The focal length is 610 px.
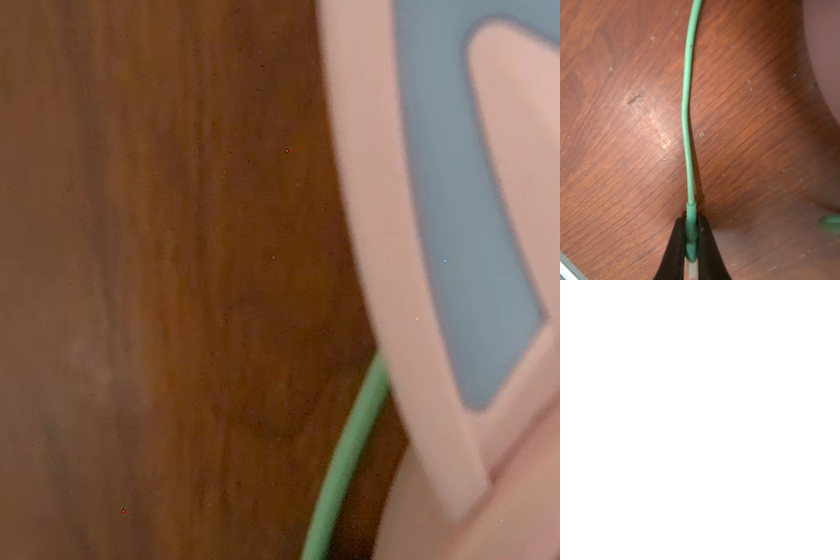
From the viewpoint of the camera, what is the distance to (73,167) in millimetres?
73

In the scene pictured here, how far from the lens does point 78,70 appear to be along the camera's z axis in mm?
68

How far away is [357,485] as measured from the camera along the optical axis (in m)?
0.089

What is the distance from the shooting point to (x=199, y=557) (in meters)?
0.096

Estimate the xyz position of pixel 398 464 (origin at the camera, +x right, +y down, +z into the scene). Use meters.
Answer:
(0.017, 0.025, 0.088)

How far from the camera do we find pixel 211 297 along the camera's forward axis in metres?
0.079

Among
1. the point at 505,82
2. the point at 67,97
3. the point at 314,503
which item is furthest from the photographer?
the point at 314,503

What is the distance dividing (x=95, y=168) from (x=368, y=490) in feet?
0.179

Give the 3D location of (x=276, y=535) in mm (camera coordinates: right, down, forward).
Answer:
(0, 35, 94)

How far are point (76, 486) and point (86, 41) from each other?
5.5 cm

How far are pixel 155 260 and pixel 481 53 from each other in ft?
0.148

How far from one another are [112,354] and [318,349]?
25mm

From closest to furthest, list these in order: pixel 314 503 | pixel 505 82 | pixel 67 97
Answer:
pixel 505 82
pixel 67 97
pixel 314 503

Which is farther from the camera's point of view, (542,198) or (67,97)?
(67,97)

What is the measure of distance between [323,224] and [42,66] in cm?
3.3

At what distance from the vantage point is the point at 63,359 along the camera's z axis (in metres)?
0.083

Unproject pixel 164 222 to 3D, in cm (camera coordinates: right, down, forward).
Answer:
(-1.3, -0.6, 7.5)

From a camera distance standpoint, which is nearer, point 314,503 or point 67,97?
point 67,97

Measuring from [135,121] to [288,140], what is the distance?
0.64 inches

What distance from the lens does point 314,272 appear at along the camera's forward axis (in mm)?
77

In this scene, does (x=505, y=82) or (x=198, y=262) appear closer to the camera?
(x=505, y=82)

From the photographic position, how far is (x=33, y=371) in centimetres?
8.4

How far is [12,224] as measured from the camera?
7.6 centimetres
